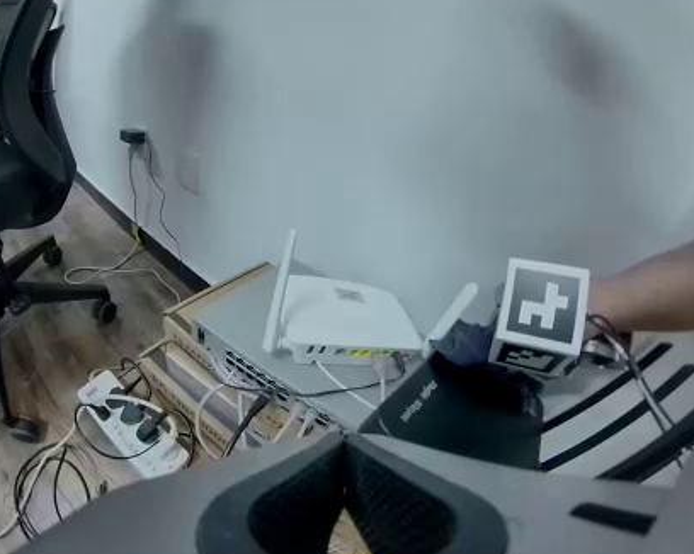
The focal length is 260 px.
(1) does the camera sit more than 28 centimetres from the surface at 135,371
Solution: Yep
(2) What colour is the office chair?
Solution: Black
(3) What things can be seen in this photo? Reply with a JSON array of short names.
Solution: ["white router with antennas", "black router-like device", "grey box with a row of network ports", "power strip", "cables", "plug adapter in the wall", "office chair", "cube with black and white markers", "person's arm", "cardboard", "wall", "wood-look floor", "gripper jaws"]
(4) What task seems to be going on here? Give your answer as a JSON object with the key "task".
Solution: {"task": "handling or setting up networking equipment"}
